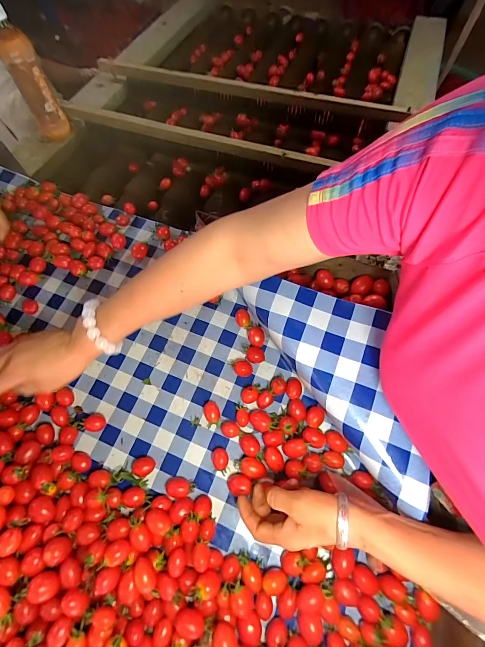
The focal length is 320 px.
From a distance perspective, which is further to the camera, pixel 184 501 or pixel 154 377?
pixel 154 377

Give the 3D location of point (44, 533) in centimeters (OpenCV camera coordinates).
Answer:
(-24.2, 25.6, 39.3)

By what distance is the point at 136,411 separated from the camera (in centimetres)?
47.3

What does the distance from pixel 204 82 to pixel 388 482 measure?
0.88 meters

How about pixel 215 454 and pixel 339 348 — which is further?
pixel 215 454

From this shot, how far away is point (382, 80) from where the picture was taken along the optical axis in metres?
0.84

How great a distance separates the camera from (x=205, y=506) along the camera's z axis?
41.5cm

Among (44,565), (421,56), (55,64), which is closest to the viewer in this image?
(44,565)

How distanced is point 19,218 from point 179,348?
427mm

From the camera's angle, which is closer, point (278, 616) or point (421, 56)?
point (278, 616)

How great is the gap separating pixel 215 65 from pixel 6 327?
966 millimetres

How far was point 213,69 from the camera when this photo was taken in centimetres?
98.2

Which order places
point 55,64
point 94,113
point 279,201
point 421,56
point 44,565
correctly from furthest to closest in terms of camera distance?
point 55,64 > point 421,56 > point 94,113 > point 44,565 > point 279,201

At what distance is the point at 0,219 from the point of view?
494 millimetres

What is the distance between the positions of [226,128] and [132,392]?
0.73 m

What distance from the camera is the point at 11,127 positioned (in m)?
1.25

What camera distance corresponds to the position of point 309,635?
363mm

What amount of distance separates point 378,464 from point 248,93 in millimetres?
807

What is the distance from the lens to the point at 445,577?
28.5cm

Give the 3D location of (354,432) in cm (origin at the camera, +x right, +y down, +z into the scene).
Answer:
(12.6, 12.4, 37.2)

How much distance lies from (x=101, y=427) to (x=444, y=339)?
0.43 m

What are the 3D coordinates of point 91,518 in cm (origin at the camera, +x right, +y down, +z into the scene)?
(-19.0, 24.4, 40.5)

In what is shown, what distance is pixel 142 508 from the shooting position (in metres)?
0.42
